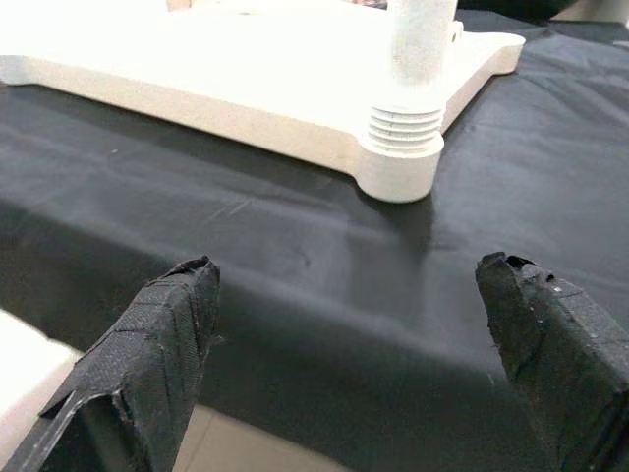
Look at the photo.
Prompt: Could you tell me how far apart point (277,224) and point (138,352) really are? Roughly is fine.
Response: about 17 cm

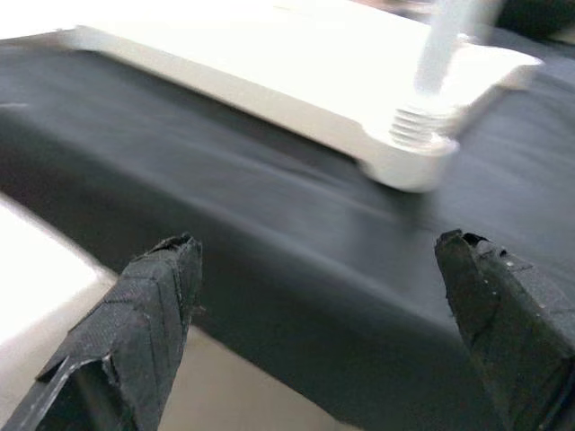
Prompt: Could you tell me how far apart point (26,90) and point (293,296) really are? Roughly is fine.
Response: about 31 cm

